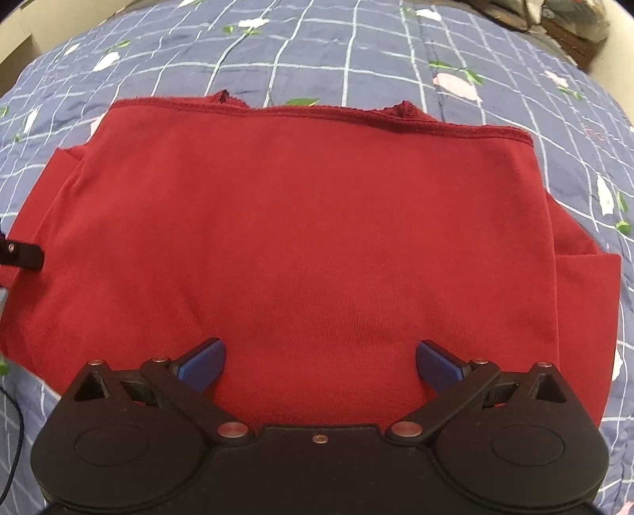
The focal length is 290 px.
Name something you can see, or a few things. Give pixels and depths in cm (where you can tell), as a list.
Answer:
- floral bedspread (357,48): 25.1 cm
- red garment (309,238): 16.9 cm
- thin cable (21,428)

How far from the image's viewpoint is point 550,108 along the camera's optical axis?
0.789 feet

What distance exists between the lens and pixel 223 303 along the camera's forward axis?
14.6 centimetres

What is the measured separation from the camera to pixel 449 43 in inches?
10.75

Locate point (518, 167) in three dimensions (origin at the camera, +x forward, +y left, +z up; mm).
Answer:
(167, -140, 75)

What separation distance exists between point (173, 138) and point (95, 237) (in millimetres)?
100

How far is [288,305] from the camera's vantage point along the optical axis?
14.9 centimetres

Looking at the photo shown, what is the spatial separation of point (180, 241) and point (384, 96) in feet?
0.665

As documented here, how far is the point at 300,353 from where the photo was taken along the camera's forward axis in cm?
13.8

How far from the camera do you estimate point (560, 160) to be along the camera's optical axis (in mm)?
210

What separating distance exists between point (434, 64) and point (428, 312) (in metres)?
0.275

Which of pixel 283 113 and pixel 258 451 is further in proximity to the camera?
pixel 283 113

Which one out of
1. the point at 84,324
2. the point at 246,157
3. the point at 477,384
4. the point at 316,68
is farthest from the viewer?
the point at 316,68

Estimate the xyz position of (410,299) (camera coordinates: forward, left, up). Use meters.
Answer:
(0.155, -0.048, -0.014)

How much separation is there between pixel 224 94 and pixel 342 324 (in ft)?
0.743

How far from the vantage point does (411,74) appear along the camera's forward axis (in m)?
0.236

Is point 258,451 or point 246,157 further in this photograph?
point 246,157

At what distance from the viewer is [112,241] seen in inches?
6.16
